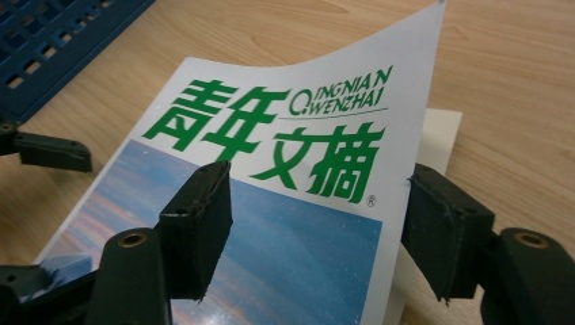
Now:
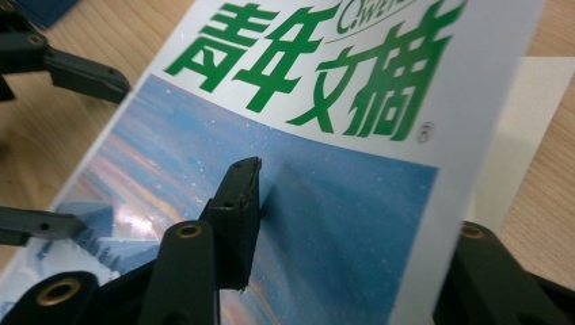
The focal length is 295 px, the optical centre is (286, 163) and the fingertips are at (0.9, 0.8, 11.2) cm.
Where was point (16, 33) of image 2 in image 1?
out of view
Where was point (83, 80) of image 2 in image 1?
[49, 155]
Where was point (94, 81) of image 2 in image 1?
[59, 154]
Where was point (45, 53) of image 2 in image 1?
[15, 137]
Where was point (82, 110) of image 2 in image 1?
[51, 185]
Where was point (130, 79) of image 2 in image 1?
[95, 151]
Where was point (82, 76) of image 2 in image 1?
[48, 151]
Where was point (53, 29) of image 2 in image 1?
[27, 123]
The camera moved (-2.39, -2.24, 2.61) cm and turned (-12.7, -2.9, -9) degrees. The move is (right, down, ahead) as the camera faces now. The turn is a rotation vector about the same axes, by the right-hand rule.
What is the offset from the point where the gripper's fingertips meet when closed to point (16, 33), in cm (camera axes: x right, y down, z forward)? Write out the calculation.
In image 1: out of view, so can't triangulate
Depth ≈ 15.2 cm
Right of the camera = (x - centre x) · depth / focal length = (16 - 286) · 15.2 / 295 = -13.9 cm
Down from the camera = (y - centre y) · depth / focal length = (33 - 163) · 15.2 / 295 = -6.7 cm
From the fingertips = (right, down, depth) - fingertips = (-13.9, -6.7, 15.2) - (0.9, 0.8, 11.2) = (-14.8, -7.5, 4.0) cm
Between the fingers? no
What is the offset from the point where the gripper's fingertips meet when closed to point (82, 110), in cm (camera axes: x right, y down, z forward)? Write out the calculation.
In image 1: (51, 185)
Lens distortion: small
Without the rotation = (51, 185) rotated by (12.7, 2.9, 9) degrees = (74, 84)
Shift in y = 84 - 110 = -26 px
Pixels from centre = 84 - 163 = -79 px
Depth = (focal length · move down - pixels from centre · move ahead) / shift = (295 · (-2.24) - (-79) · 2.61) / (-26) = (-660.8 - (-206.19)) / (-26) = -454.61 / (-26) = 17.5 cm
Right of the camera = (x - centre x) · depth / focal length = (82 - 286) · 17.5 / 295 = -12.1 cm
Down from the camera = (y - centre y) · depth / focal length = (110 - 163) · 17.5 / 295 = -3.1 cm
From the fingertips = (right, down, depth) - fingertips = (-12.1, -3.1, 17.5) - (0.9, 0.8, 11.2) = (-13.0, -3.9, 6.3) cm
Between the fingers? no
